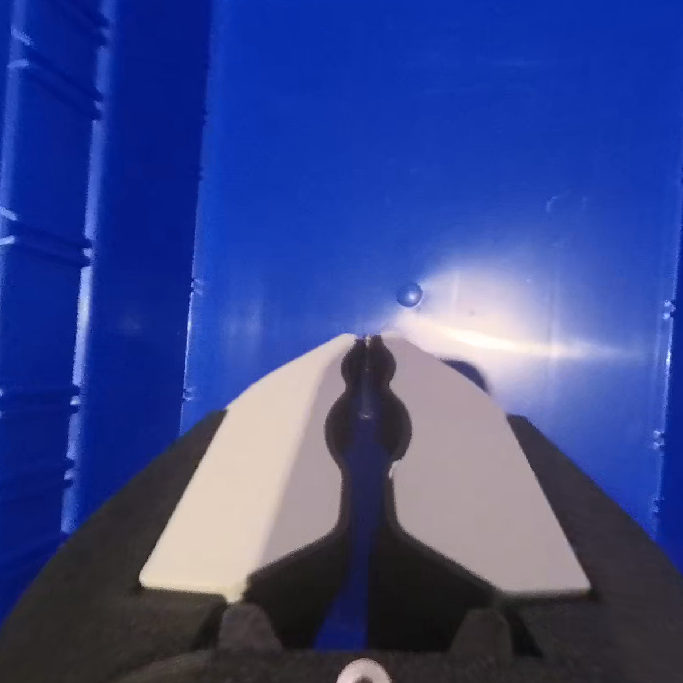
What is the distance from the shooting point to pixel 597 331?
6.24 inches

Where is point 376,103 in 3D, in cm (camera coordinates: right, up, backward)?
(1.4, 9.1, -18.5)

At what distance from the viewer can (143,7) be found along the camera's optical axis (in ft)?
0.556

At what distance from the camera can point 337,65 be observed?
0.623ft

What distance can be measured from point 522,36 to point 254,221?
0.121m

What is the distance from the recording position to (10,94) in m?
0.130

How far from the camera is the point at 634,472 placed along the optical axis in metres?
0.151

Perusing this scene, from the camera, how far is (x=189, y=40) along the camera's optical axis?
19.1 cm

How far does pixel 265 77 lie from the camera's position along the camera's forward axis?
0.197 metres

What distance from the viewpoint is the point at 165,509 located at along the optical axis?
0.074 meters

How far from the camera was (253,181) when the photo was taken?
0.195 meters

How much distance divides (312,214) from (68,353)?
0.325 ft

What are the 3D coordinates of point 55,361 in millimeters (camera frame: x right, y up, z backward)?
(-85, -7, -143)

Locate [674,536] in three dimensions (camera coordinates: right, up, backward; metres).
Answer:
(0.108, -0.063, -0.139)
